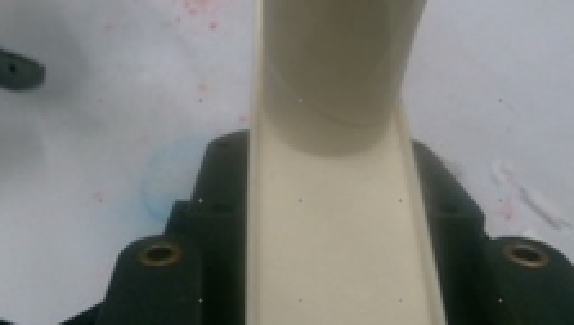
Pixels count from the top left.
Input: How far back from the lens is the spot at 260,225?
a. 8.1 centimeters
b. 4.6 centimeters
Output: a.
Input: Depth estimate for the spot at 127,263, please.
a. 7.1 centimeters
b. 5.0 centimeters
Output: a.
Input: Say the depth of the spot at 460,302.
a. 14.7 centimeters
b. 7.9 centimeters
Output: b.
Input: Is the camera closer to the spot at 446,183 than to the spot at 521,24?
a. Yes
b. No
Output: a.
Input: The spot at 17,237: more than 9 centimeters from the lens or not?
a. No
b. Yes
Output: b.
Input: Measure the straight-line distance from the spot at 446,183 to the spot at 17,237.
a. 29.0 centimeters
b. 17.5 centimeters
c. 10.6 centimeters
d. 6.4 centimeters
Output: b.
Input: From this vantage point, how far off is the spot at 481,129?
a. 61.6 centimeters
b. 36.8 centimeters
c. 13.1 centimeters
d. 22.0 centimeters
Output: d.
